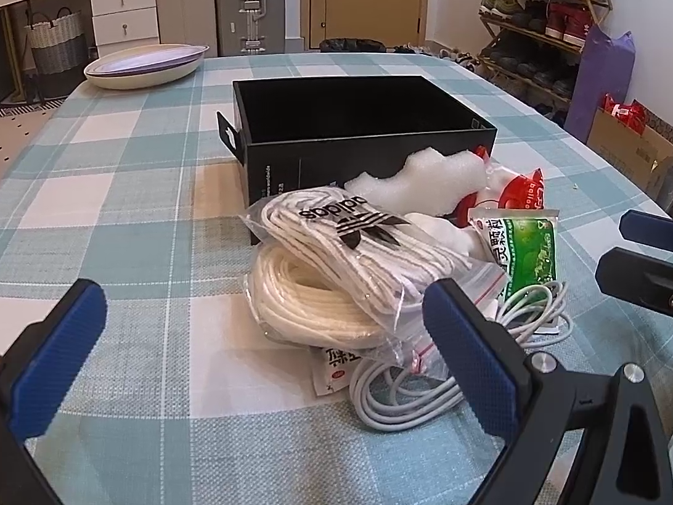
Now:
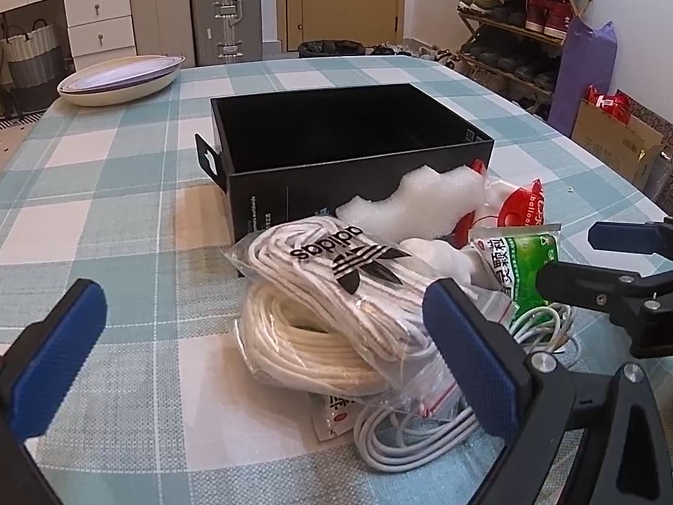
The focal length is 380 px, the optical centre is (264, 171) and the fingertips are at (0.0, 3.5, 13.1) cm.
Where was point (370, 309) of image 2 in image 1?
[369, 263]
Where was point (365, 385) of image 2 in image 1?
[362, 338]
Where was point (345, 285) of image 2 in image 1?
[347, 241]
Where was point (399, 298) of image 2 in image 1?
[396, 257]
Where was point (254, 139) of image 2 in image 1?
[272, 114]
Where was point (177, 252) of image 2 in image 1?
[194, 221]
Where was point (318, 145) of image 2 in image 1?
[331, 124]
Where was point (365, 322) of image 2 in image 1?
[364, 275]
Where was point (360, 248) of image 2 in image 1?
[364, 214]
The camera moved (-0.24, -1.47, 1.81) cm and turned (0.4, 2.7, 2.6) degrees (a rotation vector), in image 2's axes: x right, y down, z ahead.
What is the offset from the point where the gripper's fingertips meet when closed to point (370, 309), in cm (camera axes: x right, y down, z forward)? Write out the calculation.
Same point in image 1: (369, 263)
Lens distortion: too large to triangulate
Estimated depth ~ 13.3 cm
Right of the camera ~ 4.0 cm
Down from the camera ~ 5.2 cm
From the fingertips = (right, down, depth) - fingertips = (4.0, 5.2, 13.3) - (0.0, 3.5, 13.1) = (4.0, 1.7, 0.2) cm
Between the fingers? maybe
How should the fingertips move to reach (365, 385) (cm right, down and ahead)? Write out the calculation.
Same point in image 1: (362, 338)
Lens distortion: too large to triangulate
Estimated depth ~ 12.9 cm
Right of the camera ~ 4.0 cm
Down from the camera ~ 8.4 cm
From the fingertips = (right, down, depth) - fingertips = (4.0, 8.4, 12.9) - (0.0, 3.5, 13.1) = (4.0, 4.9, -0.2) cm
Between the fingers? no
